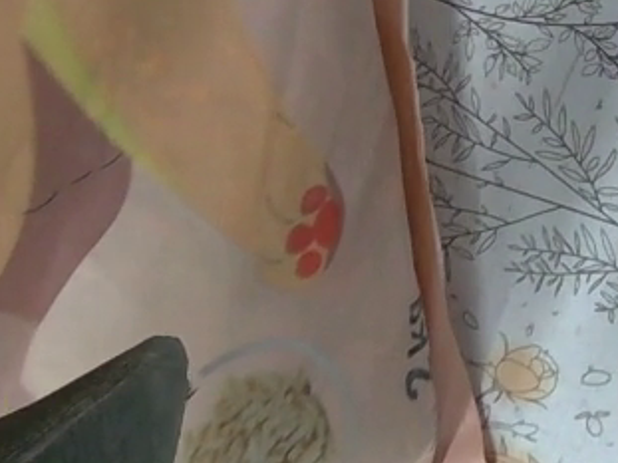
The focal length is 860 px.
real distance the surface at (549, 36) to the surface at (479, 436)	11.7 cm
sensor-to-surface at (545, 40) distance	21.9 cm
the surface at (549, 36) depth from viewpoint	21.9 cm
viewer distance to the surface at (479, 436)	25.1 cm
